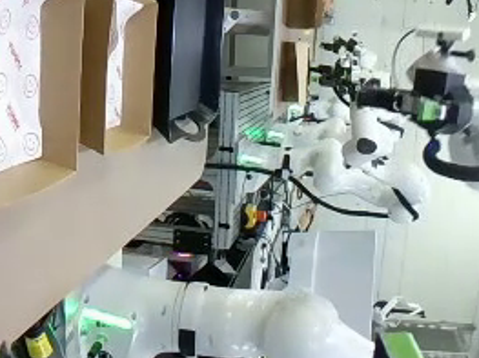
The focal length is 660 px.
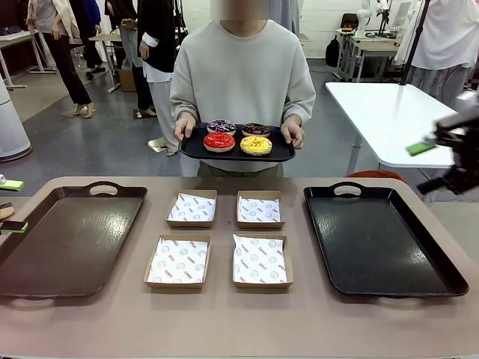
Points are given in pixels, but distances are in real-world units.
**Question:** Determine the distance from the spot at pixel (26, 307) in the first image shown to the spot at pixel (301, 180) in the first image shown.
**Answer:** about 2342 mm

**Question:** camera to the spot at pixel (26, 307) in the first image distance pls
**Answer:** about 513 mm

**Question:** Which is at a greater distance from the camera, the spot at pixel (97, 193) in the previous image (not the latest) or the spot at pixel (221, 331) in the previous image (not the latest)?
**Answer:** the spot at pixel (221, 331) in the previous image (not the latest)

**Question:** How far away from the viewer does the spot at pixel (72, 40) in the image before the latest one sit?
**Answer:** about 489 mm

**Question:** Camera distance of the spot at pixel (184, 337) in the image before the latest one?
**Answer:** about 1000 mm

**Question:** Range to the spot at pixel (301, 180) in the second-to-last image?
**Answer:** about 2812 mm

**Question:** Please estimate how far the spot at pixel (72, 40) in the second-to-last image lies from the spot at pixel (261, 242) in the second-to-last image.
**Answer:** about 2486 mm

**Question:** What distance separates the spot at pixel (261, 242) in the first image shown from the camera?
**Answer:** about 2933 mm

